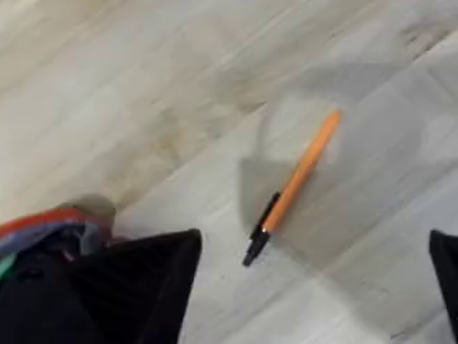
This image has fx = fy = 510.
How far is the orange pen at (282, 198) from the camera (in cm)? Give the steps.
Physical size ≈ 14.6 cm
Endpoints: (243, 264), (336, 111)
Size in the image = √((336 - 243)² + (264 - 111)²) = 179 px
Depth = focal length × physical size / size in the image = 510 × 14.6 / 179 = 41.6 cm
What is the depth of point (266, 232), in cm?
41.4
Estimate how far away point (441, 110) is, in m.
0.417
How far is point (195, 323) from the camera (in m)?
0.427
